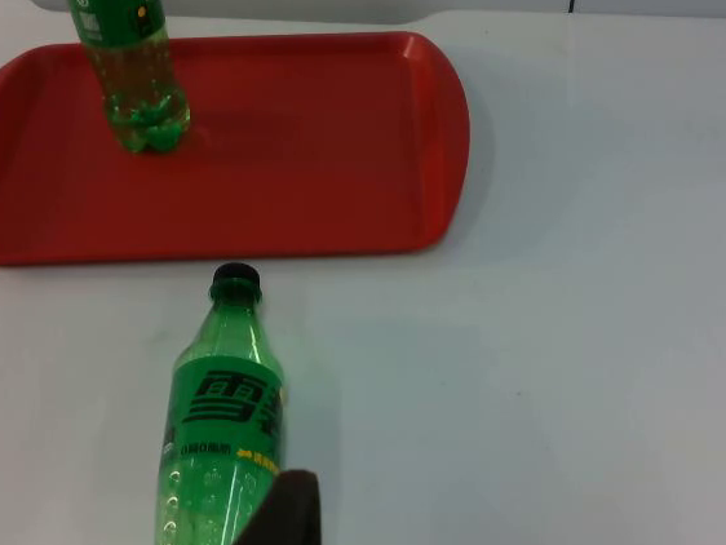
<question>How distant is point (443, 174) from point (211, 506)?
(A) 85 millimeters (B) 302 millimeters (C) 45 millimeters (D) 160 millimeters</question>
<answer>B</answer>
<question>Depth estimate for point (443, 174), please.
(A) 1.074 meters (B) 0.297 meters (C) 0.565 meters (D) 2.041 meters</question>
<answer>C</answer>
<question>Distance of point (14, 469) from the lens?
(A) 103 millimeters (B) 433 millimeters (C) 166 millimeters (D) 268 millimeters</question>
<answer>B</answer>
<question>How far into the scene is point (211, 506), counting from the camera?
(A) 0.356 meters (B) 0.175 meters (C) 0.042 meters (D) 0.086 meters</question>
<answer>A</answer>
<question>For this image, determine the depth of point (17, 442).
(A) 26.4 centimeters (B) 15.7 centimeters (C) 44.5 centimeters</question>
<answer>C</answer>
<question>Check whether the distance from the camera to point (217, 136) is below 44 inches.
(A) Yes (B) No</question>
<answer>A</answer>
